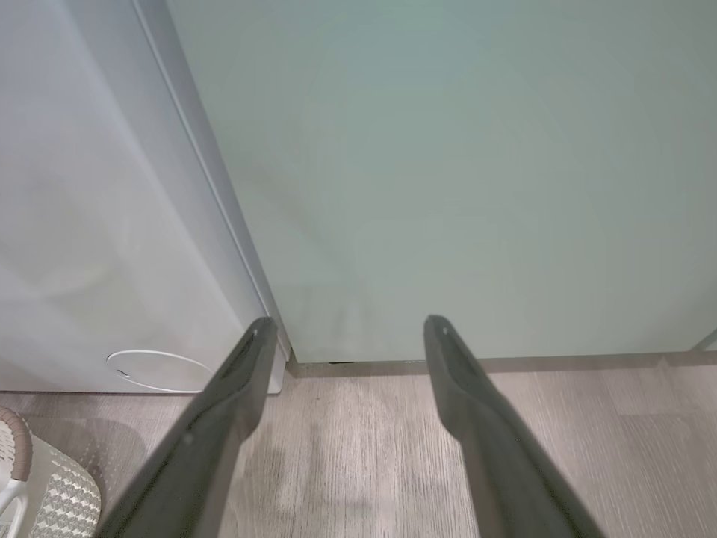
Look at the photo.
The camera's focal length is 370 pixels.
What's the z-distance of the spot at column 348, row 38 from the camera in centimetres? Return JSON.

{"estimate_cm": 17.0}

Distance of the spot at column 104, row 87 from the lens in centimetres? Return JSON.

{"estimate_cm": 17.1}

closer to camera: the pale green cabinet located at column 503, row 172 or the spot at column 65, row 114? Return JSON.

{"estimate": "spot at column 65, row 114"}

